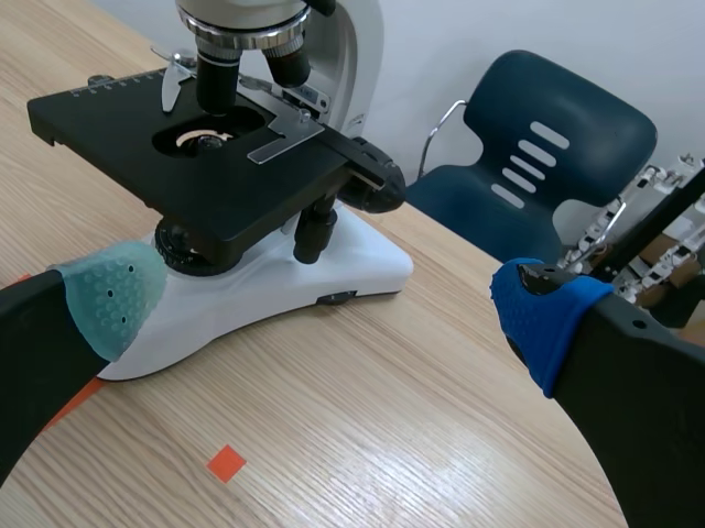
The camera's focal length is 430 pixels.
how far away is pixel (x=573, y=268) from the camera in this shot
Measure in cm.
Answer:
173.3 cm
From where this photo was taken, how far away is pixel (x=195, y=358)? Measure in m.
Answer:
0.347 m
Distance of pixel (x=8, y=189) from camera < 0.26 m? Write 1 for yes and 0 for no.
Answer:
0
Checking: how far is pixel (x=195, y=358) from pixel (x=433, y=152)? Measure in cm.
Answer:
110.4 cm
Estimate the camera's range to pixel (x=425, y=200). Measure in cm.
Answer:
117.1 cm
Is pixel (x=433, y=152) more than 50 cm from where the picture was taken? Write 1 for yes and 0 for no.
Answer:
1
